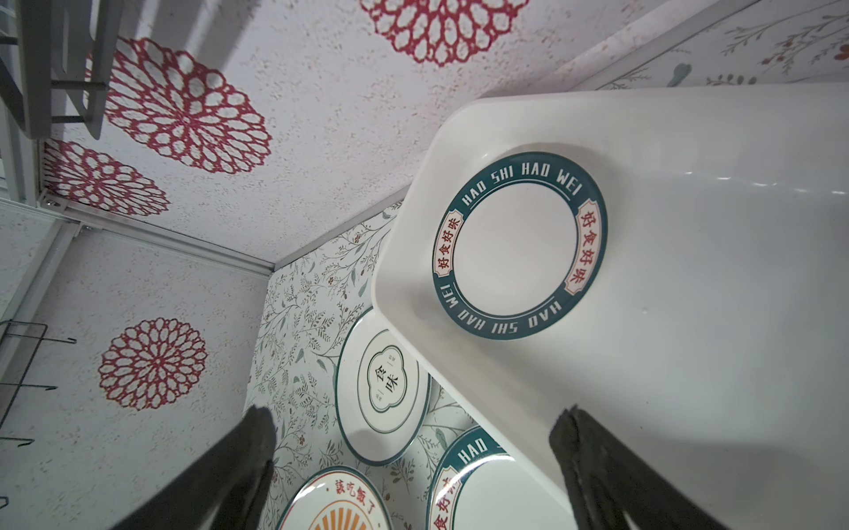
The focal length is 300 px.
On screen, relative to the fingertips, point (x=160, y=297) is higher.
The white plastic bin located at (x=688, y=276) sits 9.2 inches from the gripper's fingertips.
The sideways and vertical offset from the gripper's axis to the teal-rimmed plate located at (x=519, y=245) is 4.0 inches right and 1.6 inches down.
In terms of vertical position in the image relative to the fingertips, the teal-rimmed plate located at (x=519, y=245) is further up.
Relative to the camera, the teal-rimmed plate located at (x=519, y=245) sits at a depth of 12.4 inches.
